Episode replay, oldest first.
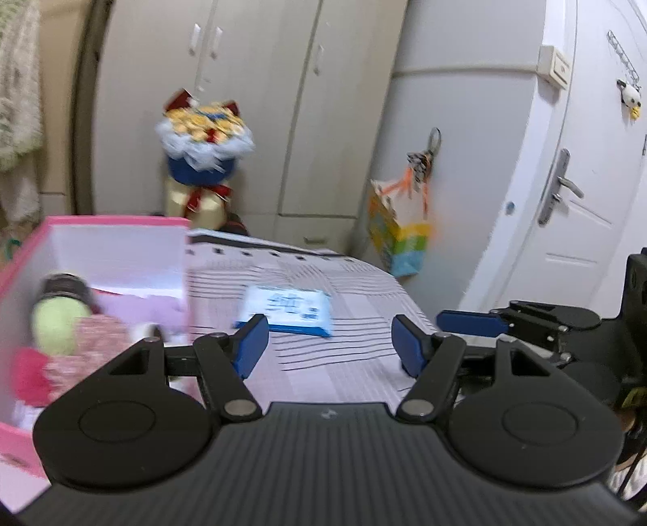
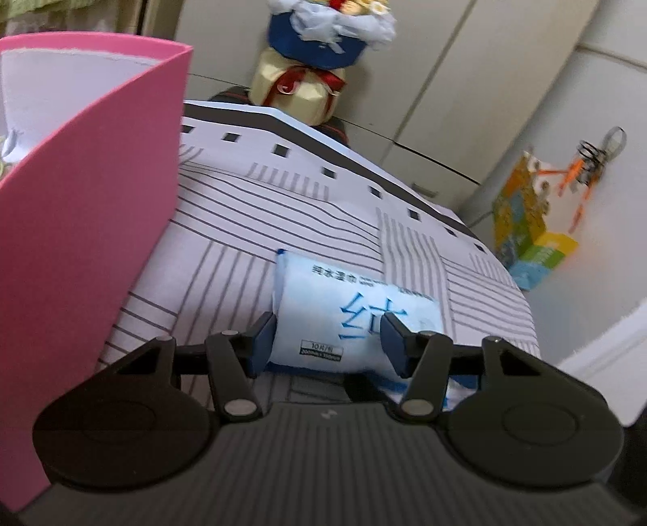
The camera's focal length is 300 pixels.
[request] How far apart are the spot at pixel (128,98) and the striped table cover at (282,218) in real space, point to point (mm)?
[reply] 158 mm
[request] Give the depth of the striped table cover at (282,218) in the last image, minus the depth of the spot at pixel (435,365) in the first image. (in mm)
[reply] 152 mm
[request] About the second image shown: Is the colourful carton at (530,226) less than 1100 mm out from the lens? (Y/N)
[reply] Y
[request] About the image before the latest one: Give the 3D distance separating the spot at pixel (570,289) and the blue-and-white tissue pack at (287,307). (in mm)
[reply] 1152 mm
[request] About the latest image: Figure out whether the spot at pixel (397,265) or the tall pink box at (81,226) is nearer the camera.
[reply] the tall pink box at (81,226)
